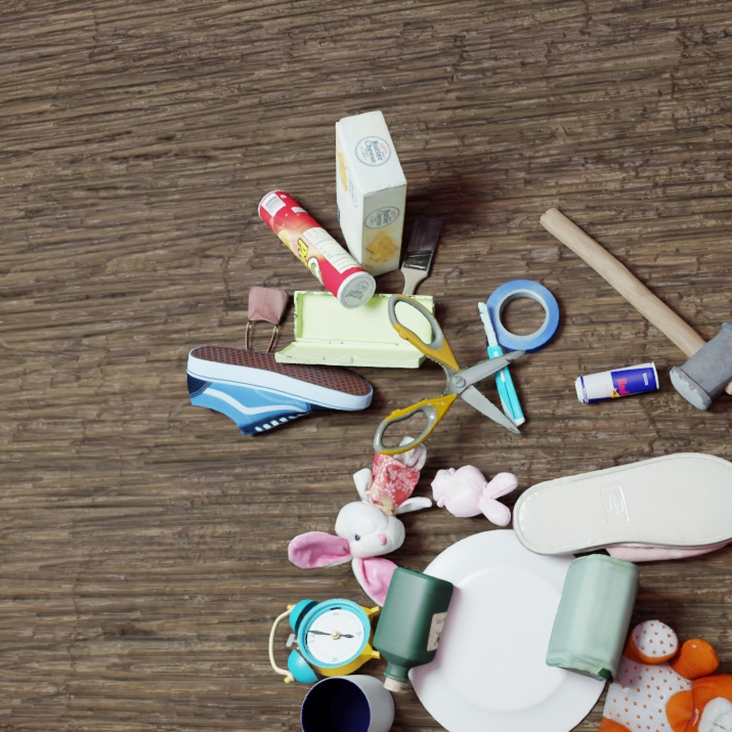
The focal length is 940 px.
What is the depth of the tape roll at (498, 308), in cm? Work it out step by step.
Edge pixels: (487, 308), (559, 308)
Real size across the view ~ 8.9 cm
Apparent size = 559 - 487 = 72 px
Depth = focal length * real size / apparent size = 940 * 8.9 / 72 = 116.2 cm
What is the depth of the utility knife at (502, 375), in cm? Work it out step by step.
Edge pixels: (479, 302), (517, 426)
Real size across the view ~ 15.8 cm
Apparent size = sqrt((517 - 479)**2 + (426 - 302)**2) = 130 px
Depth = focal length * real size / apparent size = 940 * 15.8 / 130 = 114.2 cm
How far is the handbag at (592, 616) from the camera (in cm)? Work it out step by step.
Edge pixels: (609, 556), (579, 673)
Real size across the view ~ 12.8 cm
Apparent size = sqrt((609 - 579)**2 + (673 - 556)**2) = 121 px
Depth = focal length * real size / apparent size = 940 * 12.8 / 121 = 99.4 cm
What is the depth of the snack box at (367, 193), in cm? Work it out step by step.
Edge pixels: (373, 111), (373, 276)
Real size across the view ~ 20.2 cm
Apparent size = 276 - 111 = 165 px
Depth = focal length * real size / apparent size = 940 * 20.2 / 165 = 115.1 cm
